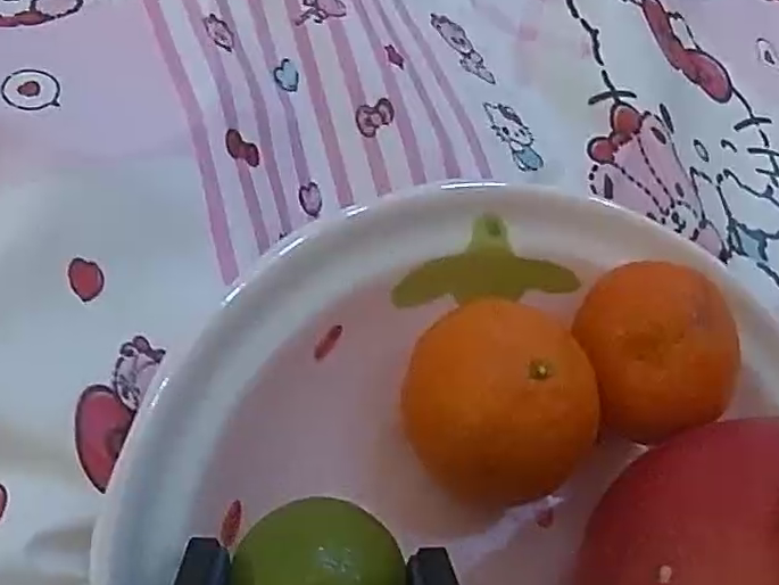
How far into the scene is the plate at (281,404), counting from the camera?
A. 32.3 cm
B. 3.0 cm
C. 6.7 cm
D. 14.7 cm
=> D
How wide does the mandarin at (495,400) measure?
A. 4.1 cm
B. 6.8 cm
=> A
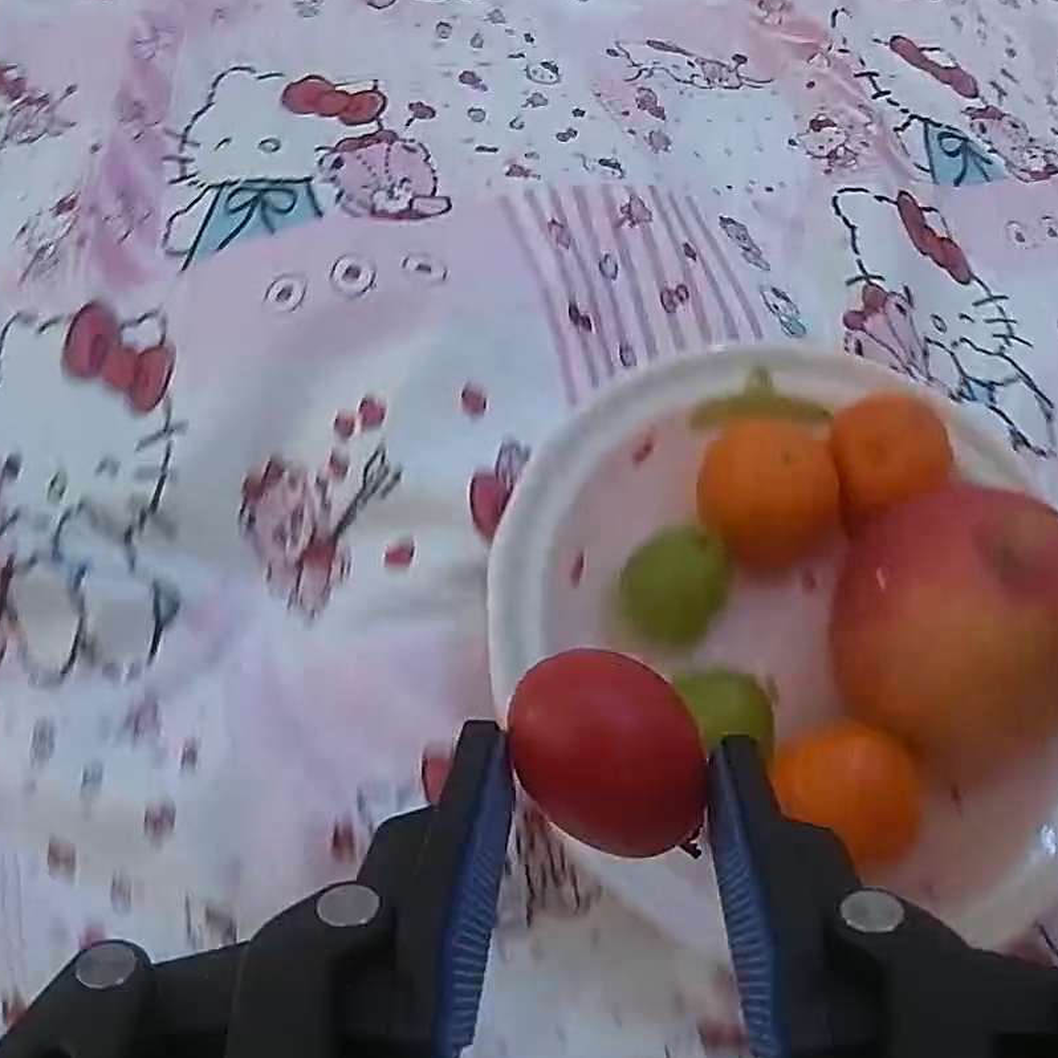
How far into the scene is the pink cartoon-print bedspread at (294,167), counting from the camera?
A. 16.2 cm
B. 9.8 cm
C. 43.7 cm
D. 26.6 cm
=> D
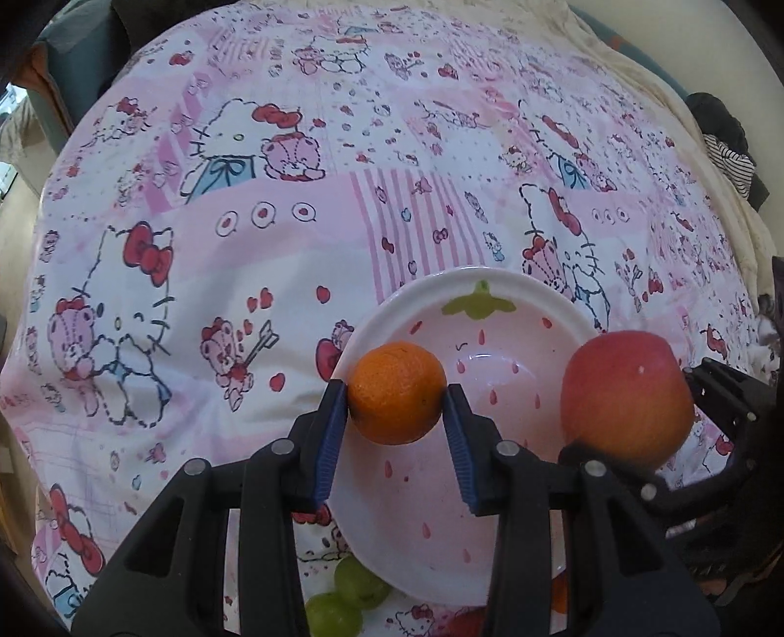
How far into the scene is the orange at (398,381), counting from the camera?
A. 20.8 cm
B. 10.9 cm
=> B
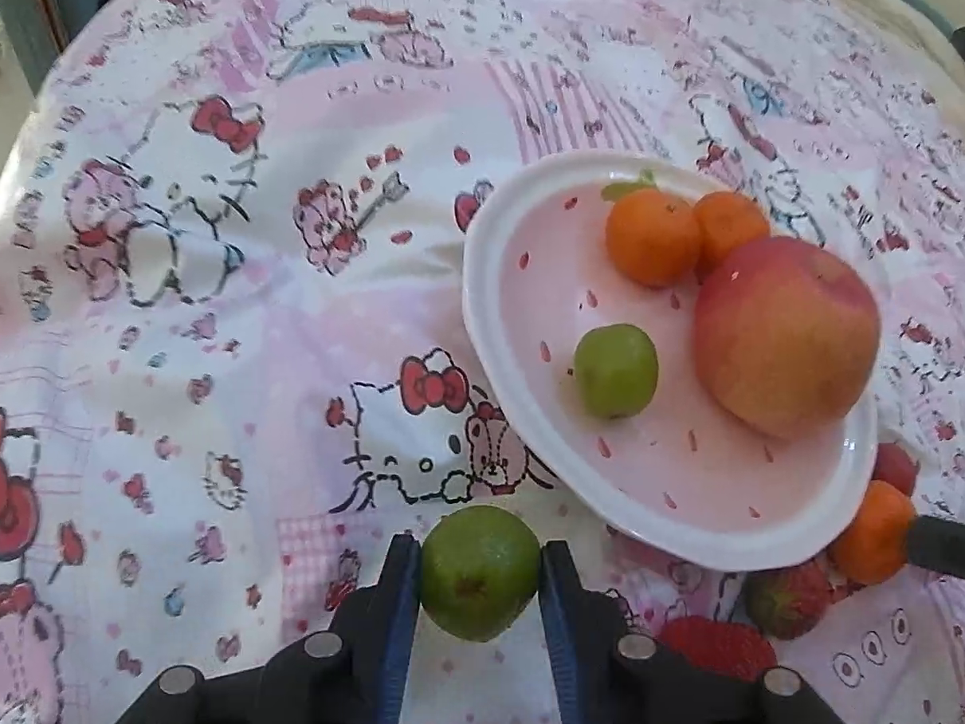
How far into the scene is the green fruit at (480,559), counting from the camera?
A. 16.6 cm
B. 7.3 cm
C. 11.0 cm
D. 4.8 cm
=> C
